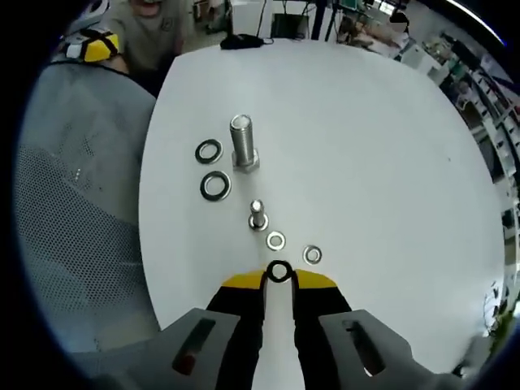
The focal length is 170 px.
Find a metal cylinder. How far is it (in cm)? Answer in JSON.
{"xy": [240, 126], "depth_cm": 13.3}
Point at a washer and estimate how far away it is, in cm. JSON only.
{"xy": [217, 174], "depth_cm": 19.1}
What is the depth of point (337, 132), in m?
0.223
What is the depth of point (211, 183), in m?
0.188
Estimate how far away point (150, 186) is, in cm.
18.5
